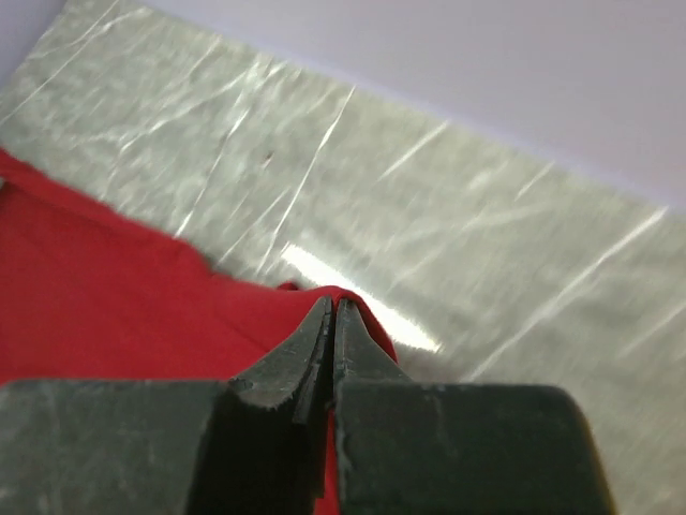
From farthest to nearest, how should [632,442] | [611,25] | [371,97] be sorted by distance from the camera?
[371,97] > [611,25] > [632,442]

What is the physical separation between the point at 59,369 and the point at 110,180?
193 mm

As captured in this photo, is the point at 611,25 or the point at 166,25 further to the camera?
the point at 166,25

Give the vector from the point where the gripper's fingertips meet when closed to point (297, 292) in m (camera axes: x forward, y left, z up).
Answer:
(0.153, 0.033, -0.008)

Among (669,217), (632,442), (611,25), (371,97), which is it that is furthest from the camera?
(371,97)

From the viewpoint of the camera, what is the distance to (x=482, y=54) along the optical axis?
0.315 m

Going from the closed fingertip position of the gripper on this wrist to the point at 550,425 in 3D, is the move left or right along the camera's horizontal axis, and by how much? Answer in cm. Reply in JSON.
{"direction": "right", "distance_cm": 2.0}

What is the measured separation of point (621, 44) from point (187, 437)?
0.347m

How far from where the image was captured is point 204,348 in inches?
12.64

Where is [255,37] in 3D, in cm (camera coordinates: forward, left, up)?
(42.1, 9.6, 21.9)

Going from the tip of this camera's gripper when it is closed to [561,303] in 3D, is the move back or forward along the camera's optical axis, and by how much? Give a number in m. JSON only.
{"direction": "forward", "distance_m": 0.099}

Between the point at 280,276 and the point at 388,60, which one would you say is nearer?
the point at 280,276

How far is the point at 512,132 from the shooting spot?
0.945 ft

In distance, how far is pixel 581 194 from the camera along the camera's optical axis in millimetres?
263

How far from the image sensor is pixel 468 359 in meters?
0.257

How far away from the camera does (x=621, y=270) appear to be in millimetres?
242

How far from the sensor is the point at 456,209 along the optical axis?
11.42 inches

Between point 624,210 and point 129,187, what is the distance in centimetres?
43.0

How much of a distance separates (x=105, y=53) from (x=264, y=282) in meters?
0.415

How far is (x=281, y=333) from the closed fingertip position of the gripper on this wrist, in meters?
0.149

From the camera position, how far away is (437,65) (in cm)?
32.7

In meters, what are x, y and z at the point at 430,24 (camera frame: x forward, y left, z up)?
(0.343, -0.065, 0.190)

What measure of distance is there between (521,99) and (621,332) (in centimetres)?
16.6

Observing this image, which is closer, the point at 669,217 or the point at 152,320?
the point at 669,217

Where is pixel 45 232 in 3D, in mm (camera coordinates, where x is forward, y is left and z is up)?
(444, 326, 25)

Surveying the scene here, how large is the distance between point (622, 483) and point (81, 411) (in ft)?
0.857

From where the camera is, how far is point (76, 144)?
48.5 cm
